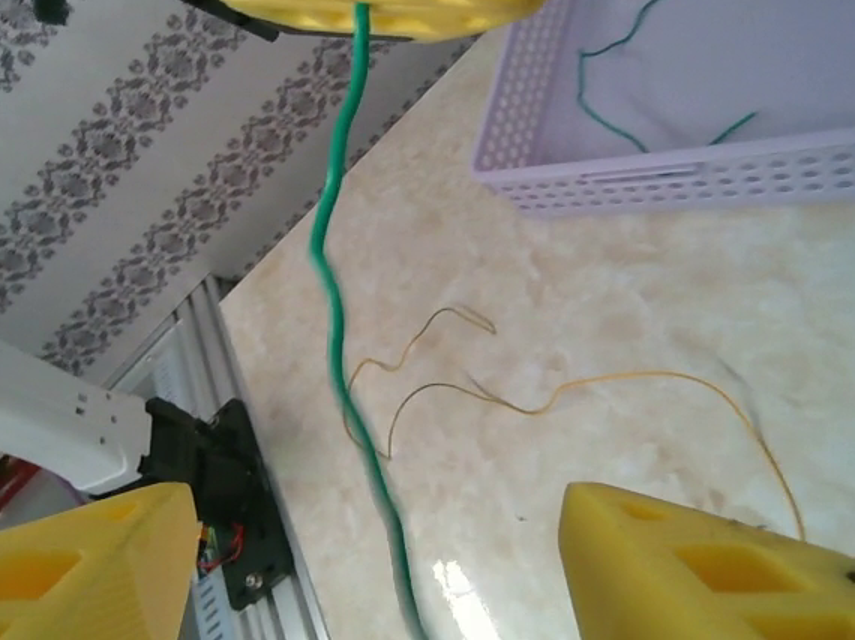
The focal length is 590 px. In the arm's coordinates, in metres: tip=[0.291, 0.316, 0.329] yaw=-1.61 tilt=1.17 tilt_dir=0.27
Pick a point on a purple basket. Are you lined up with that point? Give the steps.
Purple basket: pixel (675, 171)
Spot straight below the gripper: below the picture
Gap right in the picture ≈ 0.060 m
Gap up in the picture ≈ 0.244 m
Picture right, in the arm's axes = (cos(yaw), sin(yaw)) = (cos(-1.61), sin(-1.61)) = (-0.039, -0.999)
Picture up, in the arm's axes = (-sin(yaw), cos(yaw)) = (0.999, -0.039)
Move = gap right × picture right + gap up × picture up = 0.060 × (-0.039, -0.999) + 0.244 × (0.999, -0.039) = (0.241, -0.069) m
Target = tip + move = (0.291, 0.316) + (0.241, -0.069) = (0.532, 0.247) m
Length of the move = √(0.241² + (-0.069)²) = 0.251 m
Lined up (within 0.02 m)? 0.251 ≥ 0.02, so no
